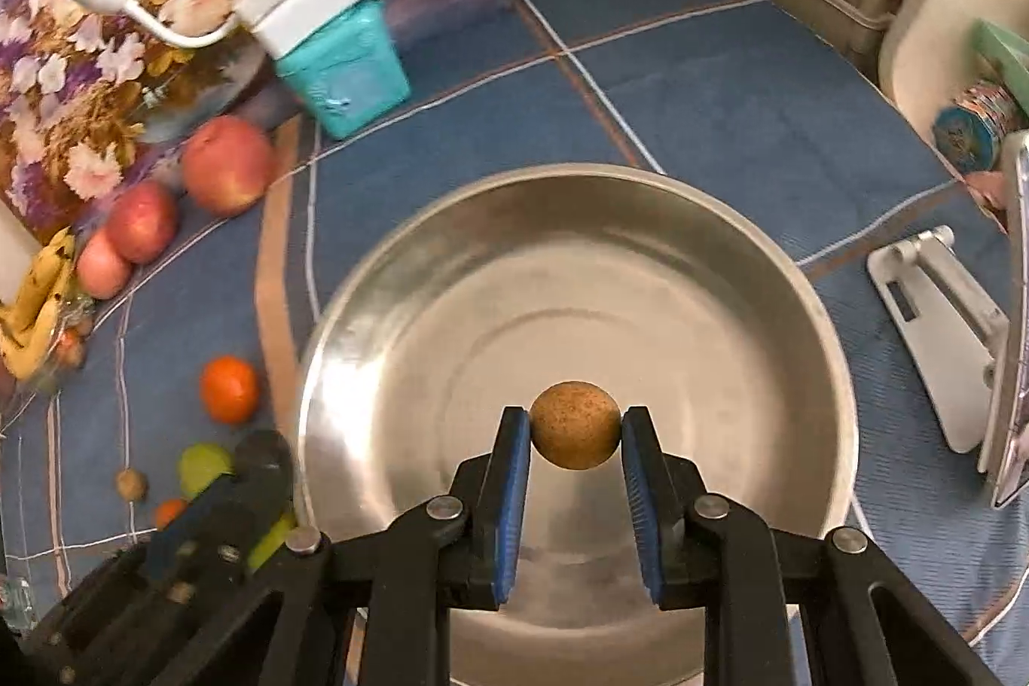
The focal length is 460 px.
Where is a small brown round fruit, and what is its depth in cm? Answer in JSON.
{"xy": [575, 433], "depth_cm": 11.8}
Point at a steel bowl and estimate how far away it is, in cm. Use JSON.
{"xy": [822, 326], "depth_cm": 16.1}
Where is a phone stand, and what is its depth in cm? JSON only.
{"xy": [941, 312], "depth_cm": 18.1}
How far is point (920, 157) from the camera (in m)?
0.223
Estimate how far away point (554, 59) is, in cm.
30.0
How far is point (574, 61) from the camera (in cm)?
29.5
